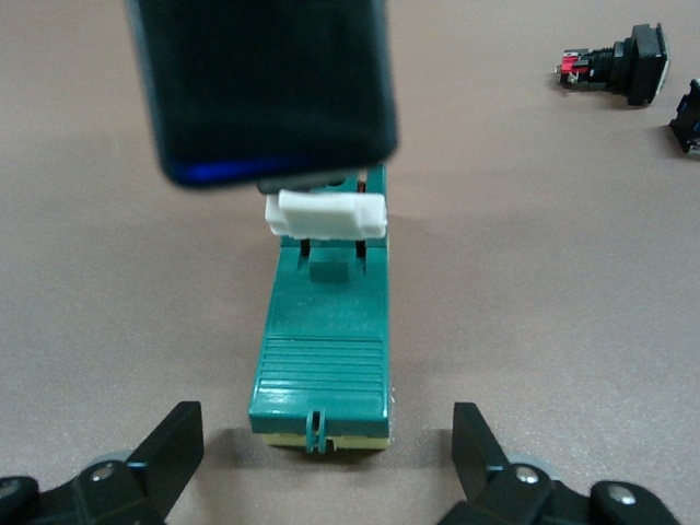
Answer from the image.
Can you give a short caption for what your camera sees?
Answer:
Teal switch near black gripper jaws
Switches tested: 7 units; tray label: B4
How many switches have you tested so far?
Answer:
7 units
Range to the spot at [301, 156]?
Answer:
9.0 cm
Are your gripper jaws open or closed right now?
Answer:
Open
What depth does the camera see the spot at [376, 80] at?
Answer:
8.7 cm
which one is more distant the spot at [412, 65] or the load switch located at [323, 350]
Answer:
The spot at [412, 65]
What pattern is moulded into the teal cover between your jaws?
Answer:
It has a band of parallel horizontal ridges.
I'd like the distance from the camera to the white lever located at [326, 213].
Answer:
12.8 cm
